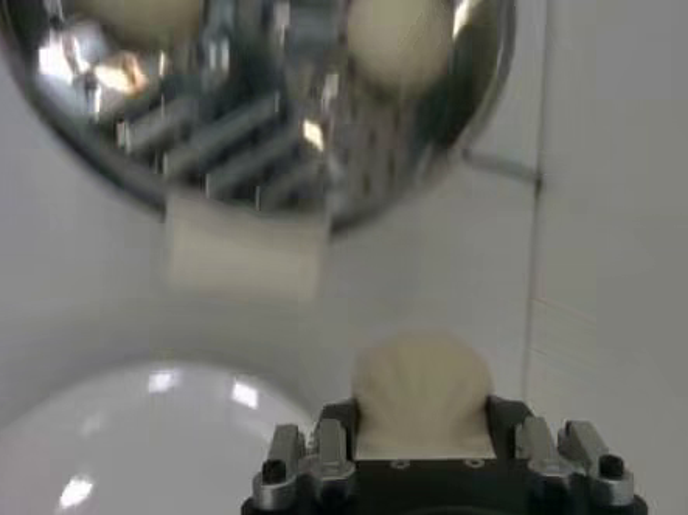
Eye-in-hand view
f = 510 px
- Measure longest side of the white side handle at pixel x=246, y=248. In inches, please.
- Approximately 3.2 inches.
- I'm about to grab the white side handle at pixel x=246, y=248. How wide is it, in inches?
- Something like 1.8 inches.
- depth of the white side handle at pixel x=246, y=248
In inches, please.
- Its depth is about 10.8 inches.
